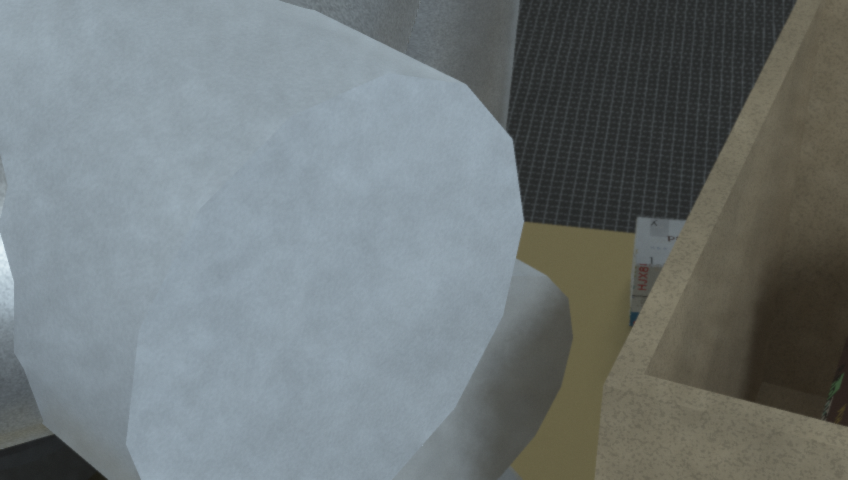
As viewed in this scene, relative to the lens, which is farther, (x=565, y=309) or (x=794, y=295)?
(x=794, y=295)

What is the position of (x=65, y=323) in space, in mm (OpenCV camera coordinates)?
(-61, 14, 271)

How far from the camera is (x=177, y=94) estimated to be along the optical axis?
272 mm

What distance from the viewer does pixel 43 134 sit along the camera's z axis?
0.28 metres

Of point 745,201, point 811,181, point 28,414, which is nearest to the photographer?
point 28,414

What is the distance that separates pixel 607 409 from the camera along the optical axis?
18.08 inches

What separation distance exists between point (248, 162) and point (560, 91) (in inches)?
96.46

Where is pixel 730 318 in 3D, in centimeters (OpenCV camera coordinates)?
(11.9, 3.1, 61.9)

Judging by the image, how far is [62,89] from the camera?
0.926 ft

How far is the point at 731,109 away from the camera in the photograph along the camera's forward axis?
2637mm

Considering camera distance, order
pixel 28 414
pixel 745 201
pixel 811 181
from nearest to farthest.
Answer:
pixel 28 414, pixel 745 201, pixel 811 181

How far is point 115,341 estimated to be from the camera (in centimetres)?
26.1

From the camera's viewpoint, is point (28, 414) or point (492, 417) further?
point (492, 417)

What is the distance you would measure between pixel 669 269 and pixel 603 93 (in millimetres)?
2203

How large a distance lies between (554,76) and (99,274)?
249.4cm

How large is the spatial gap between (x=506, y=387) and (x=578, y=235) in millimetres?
325

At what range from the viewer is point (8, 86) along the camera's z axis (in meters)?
0.29

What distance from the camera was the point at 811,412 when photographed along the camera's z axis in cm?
77.8

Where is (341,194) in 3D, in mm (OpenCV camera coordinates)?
(-14, -8, 278)

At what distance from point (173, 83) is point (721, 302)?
34.8cm

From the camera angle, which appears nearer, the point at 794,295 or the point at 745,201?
the point at 745,201

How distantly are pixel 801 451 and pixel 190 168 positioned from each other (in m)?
0.24

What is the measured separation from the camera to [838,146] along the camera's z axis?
0.71 m
